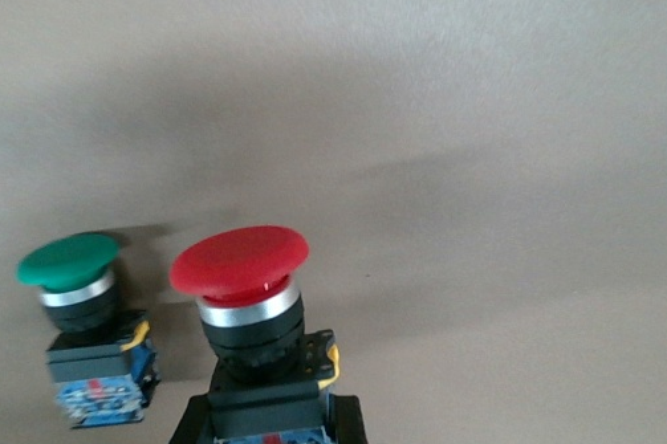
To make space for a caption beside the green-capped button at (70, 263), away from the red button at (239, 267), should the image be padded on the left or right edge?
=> Left.
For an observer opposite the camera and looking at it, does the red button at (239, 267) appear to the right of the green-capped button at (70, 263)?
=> No.
